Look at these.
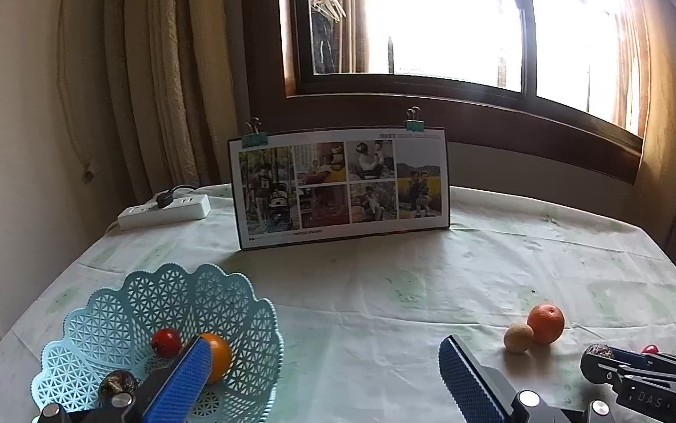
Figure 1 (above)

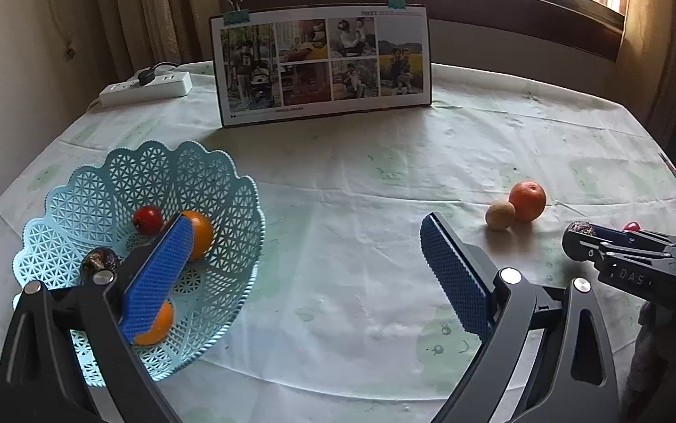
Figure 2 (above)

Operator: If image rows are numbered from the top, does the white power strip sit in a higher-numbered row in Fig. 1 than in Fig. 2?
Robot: Yes.
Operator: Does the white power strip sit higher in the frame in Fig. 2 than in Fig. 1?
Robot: Yes.
